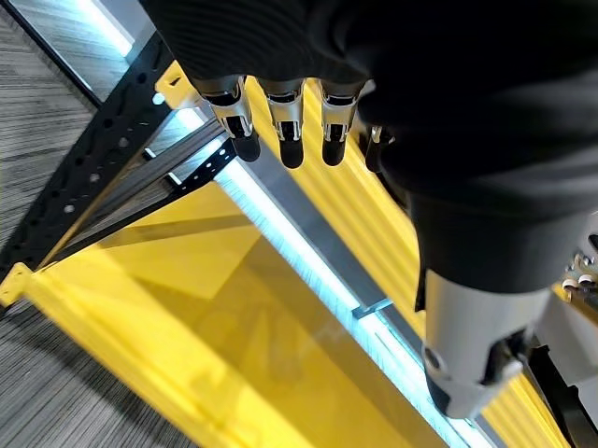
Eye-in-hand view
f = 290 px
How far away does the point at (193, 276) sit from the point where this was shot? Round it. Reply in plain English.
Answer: Close to 20 in.
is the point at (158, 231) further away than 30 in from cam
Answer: No
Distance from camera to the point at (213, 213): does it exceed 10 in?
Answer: Yes
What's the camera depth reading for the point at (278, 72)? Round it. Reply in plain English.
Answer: 3 in from the camera.
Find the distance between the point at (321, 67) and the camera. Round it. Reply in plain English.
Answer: It's roughly 3 in from the lens.
